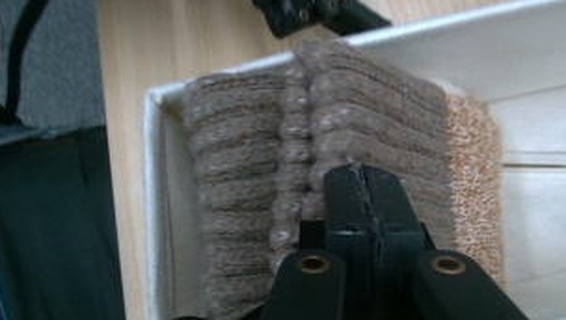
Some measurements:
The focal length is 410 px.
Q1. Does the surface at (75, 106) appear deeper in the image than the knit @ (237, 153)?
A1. yes

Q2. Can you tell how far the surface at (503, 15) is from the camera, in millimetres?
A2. 135 millimetres

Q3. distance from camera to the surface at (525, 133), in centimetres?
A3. 20.7 centimetres

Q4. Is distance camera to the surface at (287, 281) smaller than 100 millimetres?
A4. yes

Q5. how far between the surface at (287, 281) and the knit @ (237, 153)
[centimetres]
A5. 6.5 centimetres

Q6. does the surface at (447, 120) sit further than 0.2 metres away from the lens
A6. no

